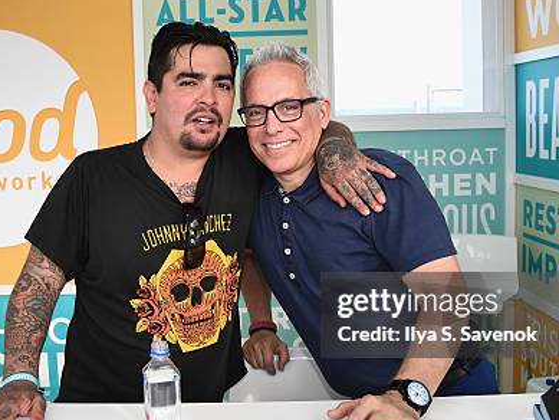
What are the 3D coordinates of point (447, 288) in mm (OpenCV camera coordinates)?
(385, 180, 1789)

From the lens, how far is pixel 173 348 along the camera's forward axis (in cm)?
202

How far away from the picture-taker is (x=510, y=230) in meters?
3.51

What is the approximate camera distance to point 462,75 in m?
3.61

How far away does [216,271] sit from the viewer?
2032mm

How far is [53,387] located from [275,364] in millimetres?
2020

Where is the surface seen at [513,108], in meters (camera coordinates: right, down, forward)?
(1.03, -0.45, 3.46)

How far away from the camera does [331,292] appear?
1901mm

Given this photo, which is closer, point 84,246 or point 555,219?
point 84,246

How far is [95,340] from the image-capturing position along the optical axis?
6.84 feet

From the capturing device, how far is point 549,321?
10.2 feet

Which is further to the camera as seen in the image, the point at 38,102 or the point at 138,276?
the point at 38,102

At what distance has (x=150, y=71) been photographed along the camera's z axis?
2.19 meters

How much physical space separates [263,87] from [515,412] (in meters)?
0.94

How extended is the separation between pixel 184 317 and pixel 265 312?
269 millimetres

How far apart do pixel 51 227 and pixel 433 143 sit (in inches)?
80.9

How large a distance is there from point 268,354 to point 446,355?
20.0 inches

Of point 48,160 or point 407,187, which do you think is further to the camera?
point 48,160

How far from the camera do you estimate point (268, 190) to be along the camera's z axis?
2.04 m

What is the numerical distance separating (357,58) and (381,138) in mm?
394

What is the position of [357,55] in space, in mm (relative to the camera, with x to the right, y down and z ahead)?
(357, -713, 3586)
